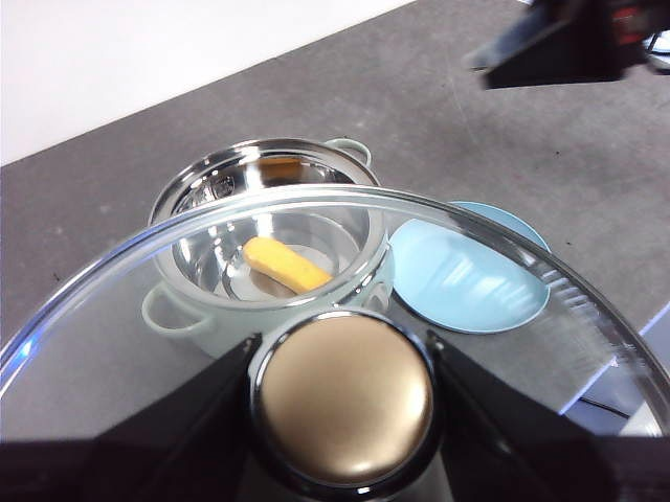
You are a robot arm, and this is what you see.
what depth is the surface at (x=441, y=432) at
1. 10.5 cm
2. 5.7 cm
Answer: 1.
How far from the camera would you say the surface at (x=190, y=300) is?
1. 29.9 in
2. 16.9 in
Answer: 2.
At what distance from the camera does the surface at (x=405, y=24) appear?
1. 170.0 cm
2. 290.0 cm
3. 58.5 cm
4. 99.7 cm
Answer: 4.
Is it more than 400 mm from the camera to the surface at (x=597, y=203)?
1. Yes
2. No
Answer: 1.
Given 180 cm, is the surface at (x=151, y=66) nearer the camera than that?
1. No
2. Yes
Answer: 2.
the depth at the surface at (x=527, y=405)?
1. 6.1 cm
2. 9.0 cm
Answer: 2.
